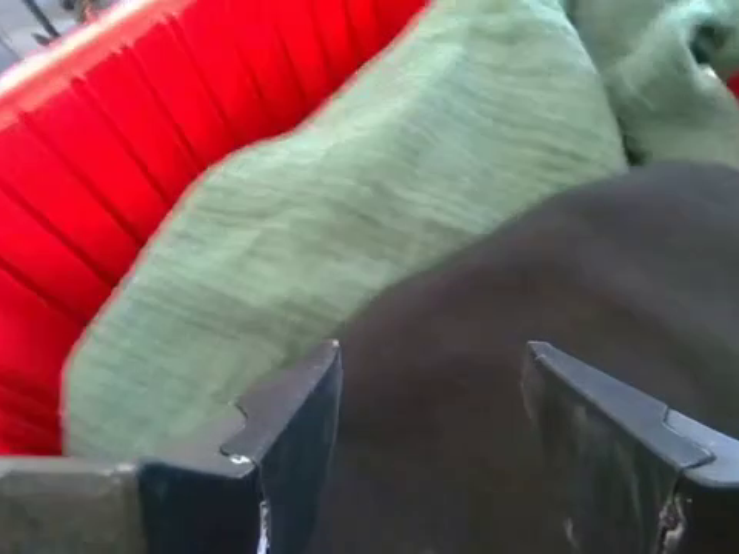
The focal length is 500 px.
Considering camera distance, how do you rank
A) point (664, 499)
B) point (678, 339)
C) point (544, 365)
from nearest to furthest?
1. point (664, 499)
2. point (544, 365)
3. point (678, 339)

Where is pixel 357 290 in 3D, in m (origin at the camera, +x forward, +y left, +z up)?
(0.195, 0.004, -0.005)

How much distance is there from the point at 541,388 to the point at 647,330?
3.44 inches

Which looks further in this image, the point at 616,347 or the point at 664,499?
the point at 616,347

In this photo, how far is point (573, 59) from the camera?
0.211m

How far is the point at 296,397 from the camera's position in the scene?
7.7cm

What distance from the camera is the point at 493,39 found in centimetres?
22.2

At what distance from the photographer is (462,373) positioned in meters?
0.161

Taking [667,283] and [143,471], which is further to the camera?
[667,283]

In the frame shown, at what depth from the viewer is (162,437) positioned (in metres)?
0.201

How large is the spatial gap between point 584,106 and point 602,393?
6.46 inches

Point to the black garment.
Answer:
(616, 262)

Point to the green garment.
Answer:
(385, 202)

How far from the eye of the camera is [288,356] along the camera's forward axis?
19.4 centimetres

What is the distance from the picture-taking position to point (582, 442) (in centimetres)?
7.7

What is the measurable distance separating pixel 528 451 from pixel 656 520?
0.305ft

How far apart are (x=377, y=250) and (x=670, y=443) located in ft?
0.477

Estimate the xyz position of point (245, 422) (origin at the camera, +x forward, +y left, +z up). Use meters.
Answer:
(0.069, 0.017, -0.020)

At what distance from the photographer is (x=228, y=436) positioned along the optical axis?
0.214 ft
